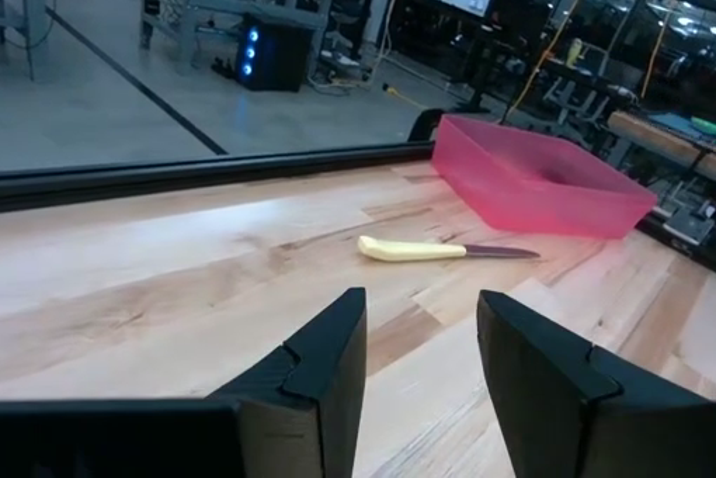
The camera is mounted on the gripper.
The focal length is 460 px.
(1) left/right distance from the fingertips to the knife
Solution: 0.9cm left
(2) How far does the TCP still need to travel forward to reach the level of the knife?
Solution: 25.1cm
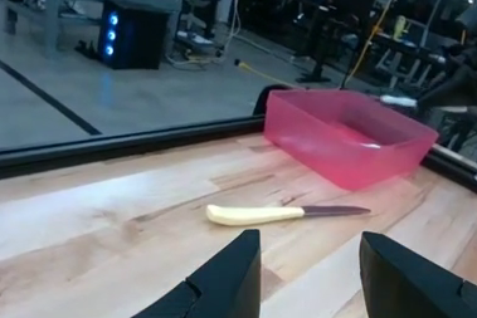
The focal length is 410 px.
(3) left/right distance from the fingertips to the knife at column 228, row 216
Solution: 5.3cm left
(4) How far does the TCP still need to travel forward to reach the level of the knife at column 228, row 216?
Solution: 24.5cm
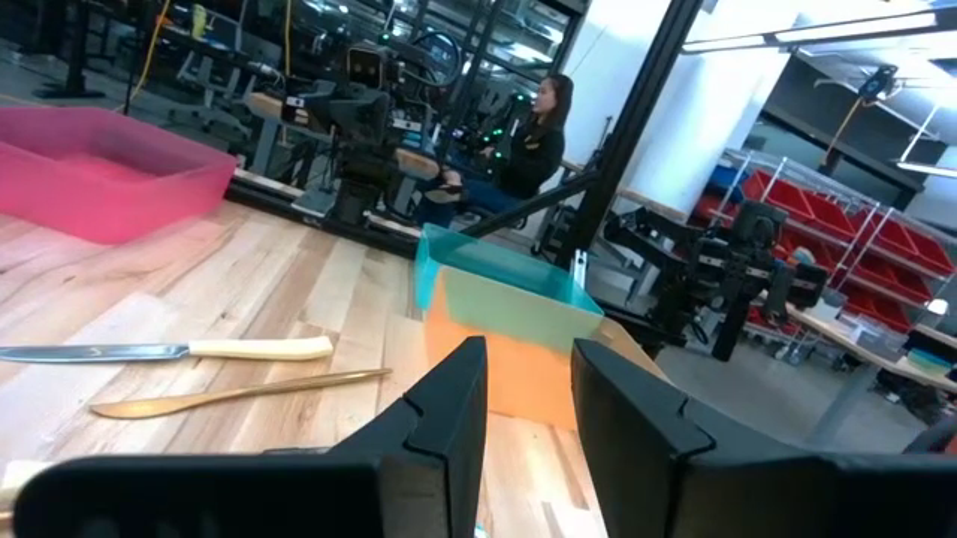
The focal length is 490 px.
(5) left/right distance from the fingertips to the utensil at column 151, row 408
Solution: 22.0cm left
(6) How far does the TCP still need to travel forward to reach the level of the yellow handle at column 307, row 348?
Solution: 27.9cm
